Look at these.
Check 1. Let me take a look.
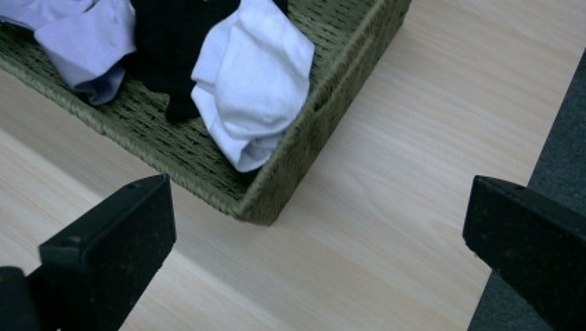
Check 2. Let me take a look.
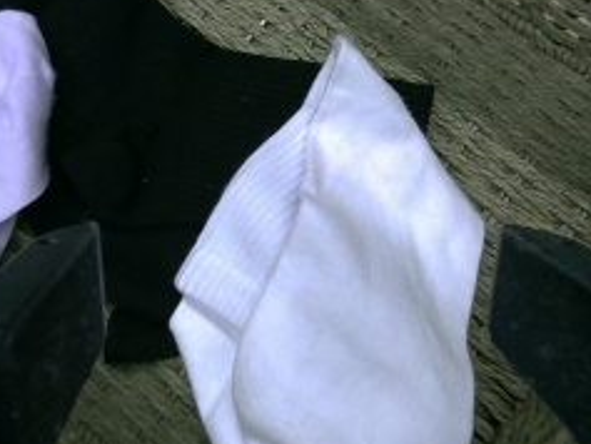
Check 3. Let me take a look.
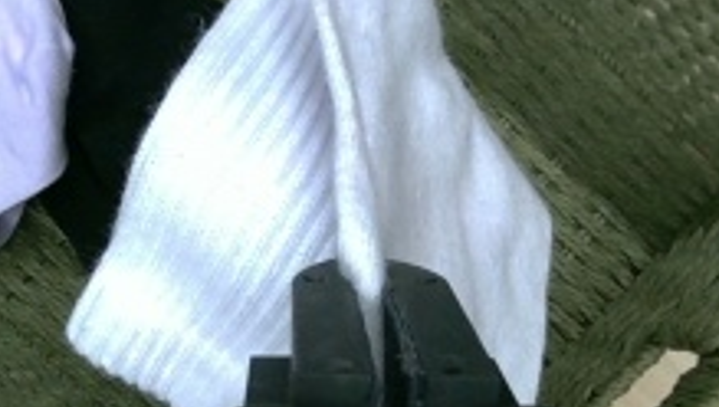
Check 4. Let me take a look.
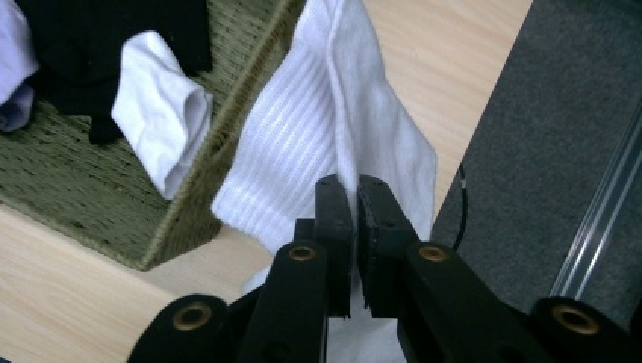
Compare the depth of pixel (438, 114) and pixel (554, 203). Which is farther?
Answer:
pixel (554, 203)
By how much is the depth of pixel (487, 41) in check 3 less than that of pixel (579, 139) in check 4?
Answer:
0.651 m
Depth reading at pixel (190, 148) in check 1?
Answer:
0.283 m
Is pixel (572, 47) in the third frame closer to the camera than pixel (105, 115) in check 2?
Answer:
no
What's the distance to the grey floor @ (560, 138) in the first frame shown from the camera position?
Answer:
0.912 m
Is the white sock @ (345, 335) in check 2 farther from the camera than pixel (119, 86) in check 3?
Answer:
no
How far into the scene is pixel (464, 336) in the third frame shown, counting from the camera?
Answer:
0.087 m
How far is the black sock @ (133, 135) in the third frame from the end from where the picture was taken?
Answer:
0.218 m
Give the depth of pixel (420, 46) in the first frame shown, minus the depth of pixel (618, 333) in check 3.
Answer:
0.043 m
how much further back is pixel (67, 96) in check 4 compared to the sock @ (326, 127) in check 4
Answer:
0.165 m
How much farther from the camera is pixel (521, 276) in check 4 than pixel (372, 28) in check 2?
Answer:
0.707 m
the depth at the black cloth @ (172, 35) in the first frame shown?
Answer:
0.299 m
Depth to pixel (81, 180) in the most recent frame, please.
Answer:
0.281 m
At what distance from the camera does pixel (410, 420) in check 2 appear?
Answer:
0.176 m
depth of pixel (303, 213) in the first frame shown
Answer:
0.268 m
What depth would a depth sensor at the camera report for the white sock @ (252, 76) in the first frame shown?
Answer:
0.248 m
